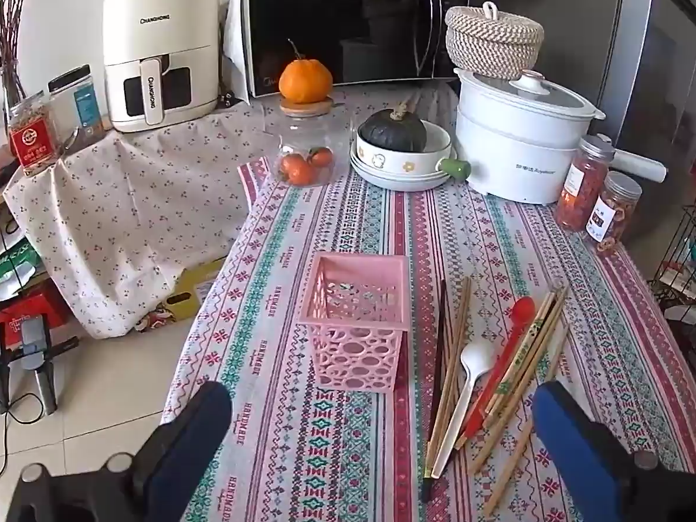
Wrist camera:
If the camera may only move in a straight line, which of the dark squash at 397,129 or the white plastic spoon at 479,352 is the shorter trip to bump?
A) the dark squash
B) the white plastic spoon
B) the white plastic spoon

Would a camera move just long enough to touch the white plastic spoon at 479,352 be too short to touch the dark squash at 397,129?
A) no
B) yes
B) yes

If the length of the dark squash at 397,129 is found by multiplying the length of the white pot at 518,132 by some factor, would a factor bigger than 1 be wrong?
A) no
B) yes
B) yes

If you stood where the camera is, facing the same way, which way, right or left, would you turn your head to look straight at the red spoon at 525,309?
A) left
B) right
B) right

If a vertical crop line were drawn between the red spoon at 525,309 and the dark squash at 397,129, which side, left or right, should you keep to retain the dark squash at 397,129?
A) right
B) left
B) left

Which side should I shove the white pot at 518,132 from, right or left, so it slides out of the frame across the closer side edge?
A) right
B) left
B) left

